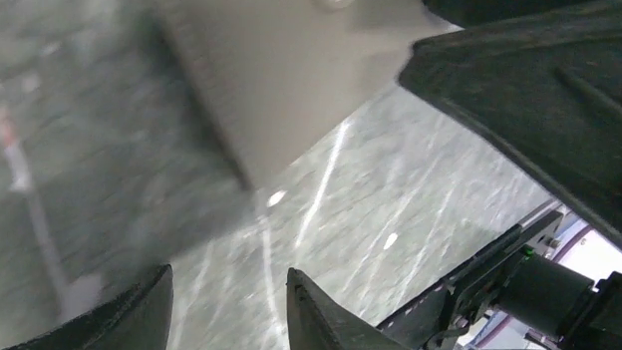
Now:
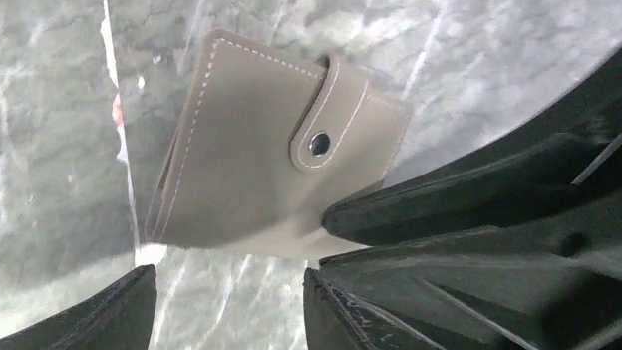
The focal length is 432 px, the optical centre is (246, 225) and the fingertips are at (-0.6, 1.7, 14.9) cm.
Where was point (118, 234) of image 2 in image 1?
[32, 282]
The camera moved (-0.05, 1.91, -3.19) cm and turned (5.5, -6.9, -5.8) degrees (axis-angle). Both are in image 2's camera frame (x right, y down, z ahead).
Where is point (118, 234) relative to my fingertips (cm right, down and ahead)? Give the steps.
In image 1: (32, 282)
Lens distortion: small
With the camera's turn undone = (32, 282) rotated by (-5.5, 6.9, 5.8) degrees = (84, 302)
Disparity in y = 302 - 234 = 68 px
Pixels from centre = 302 - 225 = 77 px
Depth = (focal length * move down - pixels from centre * move ahead) / disparity = (432 * 1.91 - 77 * (-3.19)) / 68 = (825.12 - (-245.63)) / 68 = 1070.75 / 68 = 15.7 cm
Right of the camera = (x - centre x) * depth / focal length = (118 - 246) * 15.7 / 432 = -4.7 cm
Down from the camera = (y - centre y) * depth / focal length = (234 - 225) * 15.7 / 432 = 0.3 cm
From the fingertips = (right, down, depth) - fingertips = (-4.7, 0.3, 15.7) - (-0.6, 1.7, 14.9) = (-4.1, -1.4, 0.8) cm
Would the fingertips close on that exact spot? no
